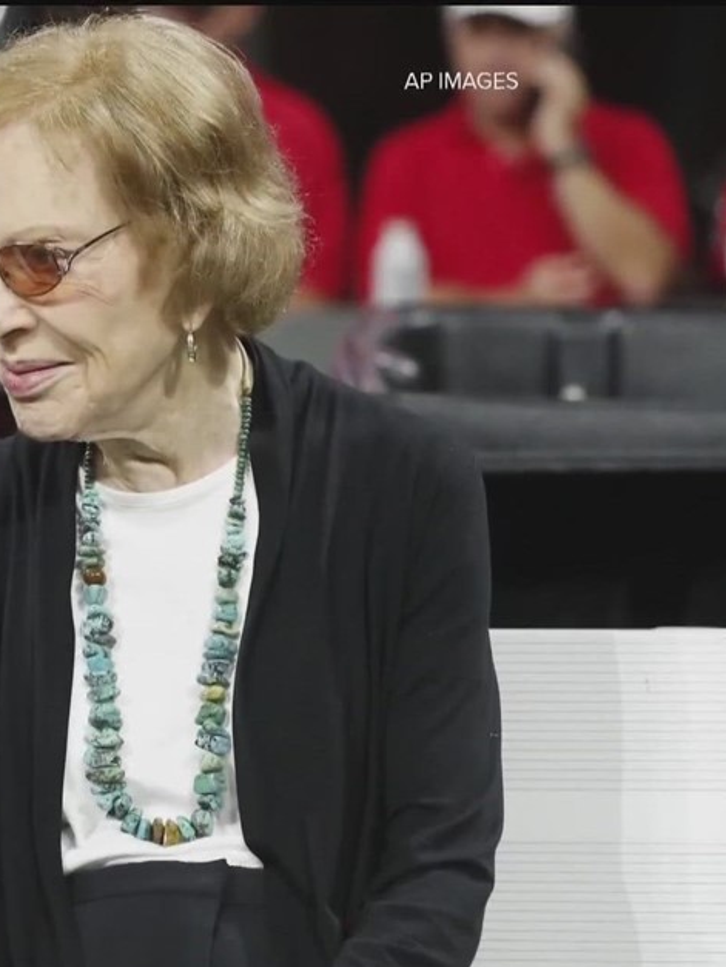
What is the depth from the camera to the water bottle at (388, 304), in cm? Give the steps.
Opposite edges: (394, 218), (378, 392)
Actual size across the view: about 33.7 cm
Size in the image = sqrt((394 - 378)^2 + (392 - 218)^2) = 175 px
Focal length: about 4660 px
Distance from the camera = focal length * actual size / size in the image = 4660 * 33.7 / 175 = 897.4 cm
